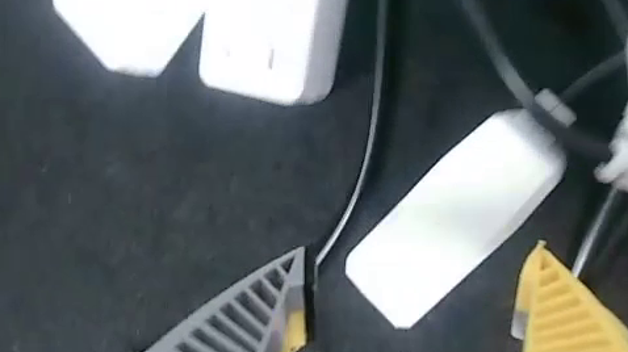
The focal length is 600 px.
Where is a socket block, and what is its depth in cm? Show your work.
Pixel: (453, 208)
Opposite edges: (370, 302), (543, 129)
Span in the image = sqrt((543 - 370)^2 + (302 - 129)^2) = 245 px
Real span ≈ 5.3 cm
Distance = focal length * real span / span in the image = 600 * 5.3 / 245 = 13.0 cm
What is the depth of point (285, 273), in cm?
11.8
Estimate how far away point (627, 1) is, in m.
0.13
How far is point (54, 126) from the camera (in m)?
0.20
